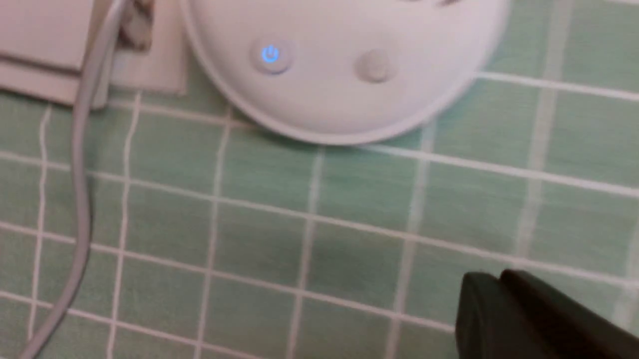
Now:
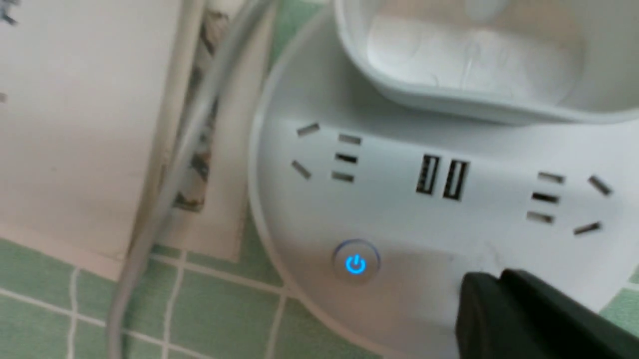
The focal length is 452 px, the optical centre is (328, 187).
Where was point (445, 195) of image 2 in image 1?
out of view
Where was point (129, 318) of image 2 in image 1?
[94, 161]
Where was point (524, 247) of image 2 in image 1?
[411, 24]
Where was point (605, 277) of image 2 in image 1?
[478, 45]
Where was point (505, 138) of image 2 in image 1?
out of view
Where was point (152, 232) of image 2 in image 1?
[104, 45]
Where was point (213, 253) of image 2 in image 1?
[164, 89]
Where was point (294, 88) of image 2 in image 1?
out of view
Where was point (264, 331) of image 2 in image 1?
[213, 158]
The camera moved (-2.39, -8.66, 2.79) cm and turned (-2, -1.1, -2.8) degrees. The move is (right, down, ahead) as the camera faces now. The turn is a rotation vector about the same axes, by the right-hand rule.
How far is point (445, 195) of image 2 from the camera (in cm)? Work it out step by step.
Same point in image 1: out of view, so can't triangulate
Estimated depth ≈ 14.6 cm
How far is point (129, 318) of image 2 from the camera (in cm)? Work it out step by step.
Same point in image 1: (94, 161)
Lens distortion: small
Corrected for the turn = (94, 161) rotated by (2, 1.1, 2.8) degrees = (106, 134)
Shift in y = 134 − 318 = -184 px
Pixels from centre = 134 − 187 = -53 px
Depth = (focal length × move down − pixels from centre × move ahead) / shift = (452 × (-8.66) − (-53) × 2.79) / (-184) = (-3914.32 − (-147.87)) / (-184) = -3766.45 / (-184) = 20.5 cm
